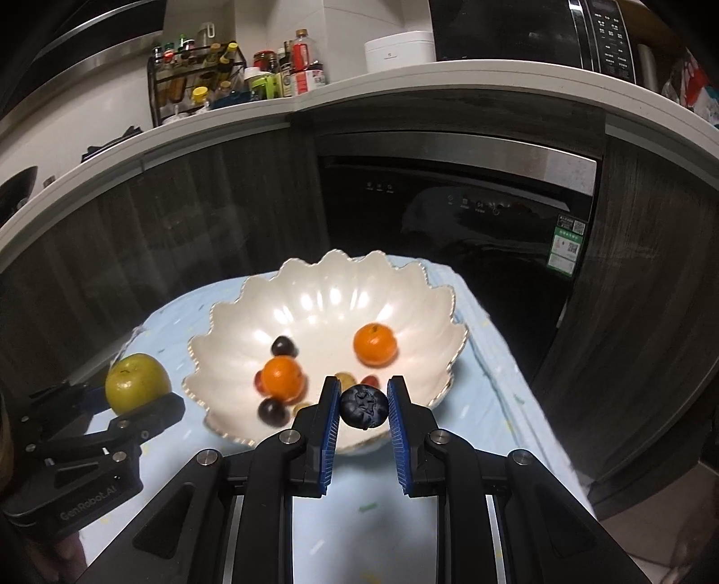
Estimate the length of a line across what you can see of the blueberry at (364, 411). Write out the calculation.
True size ≈ 2.0 cm
Opposite edges: (364, 383), (364, 430)
Size in the image = 430 − 383 = 47 px
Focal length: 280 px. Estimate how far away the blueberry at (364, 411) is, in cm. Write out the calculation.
Distance from the camera = focal length × true size ÷ size in the image = 280 × 2.0 ÷ 47 = 11.9 cm
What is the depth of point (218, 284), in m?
0.487
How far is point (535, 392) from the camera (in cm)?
46.2
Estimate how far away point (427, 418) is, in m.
0.088
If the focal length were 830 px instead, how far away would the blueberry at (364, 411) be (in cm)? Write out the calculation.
Distance from the camera = focal length × true size ÷ size in the image = 830 × 2.0 ÷ 47 = 35.3 cm
